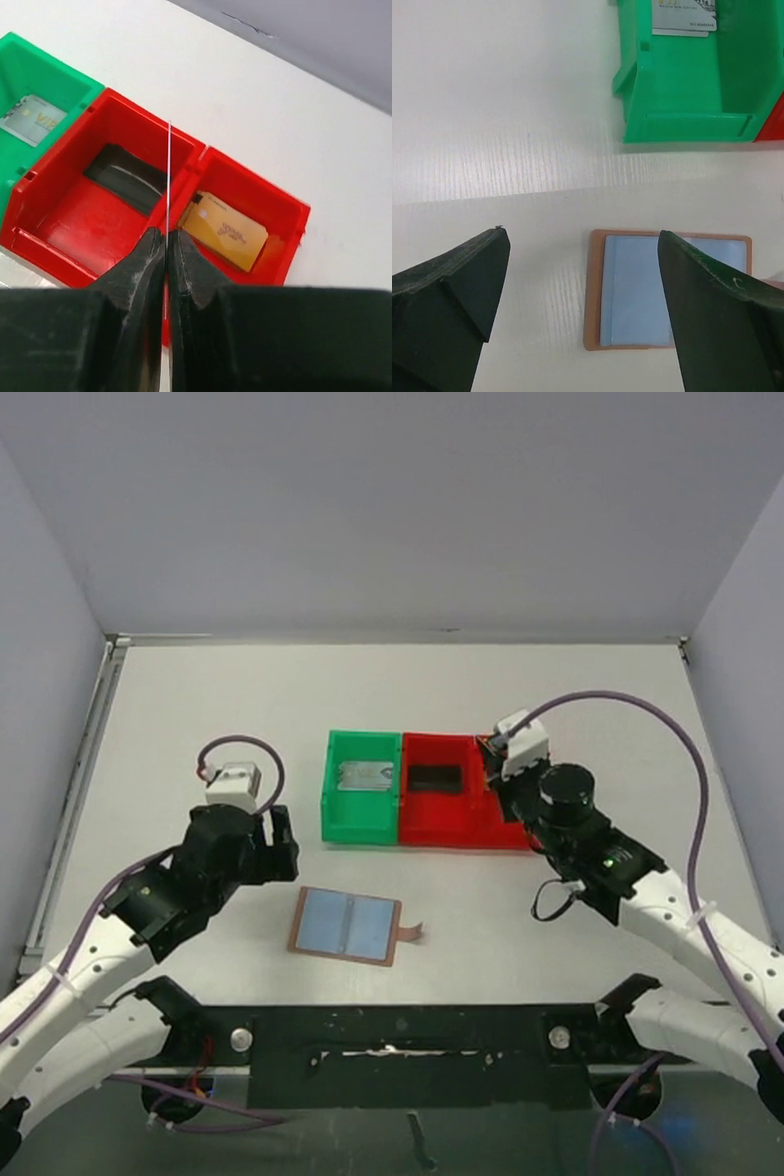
Ranking pixel <271, 44> and the silver card at <32, 120> by depth, the farther comes out as pixel <271, 44>.
Comparing how far pixel <68, 61> and pixel <254, 87> are from the camera, the nearer is pixel <68, 61>.
From the lens, pixel <210, 50> is about 48.4 cm away.
From where the picture was taken, the black card at <122, 174> is about 36.0 cm away.
The gold card at <225, 231> is at a depth of 34.8 cm.
The estimated depth of pixel <104, 264> from the camera is 31.8 cm.
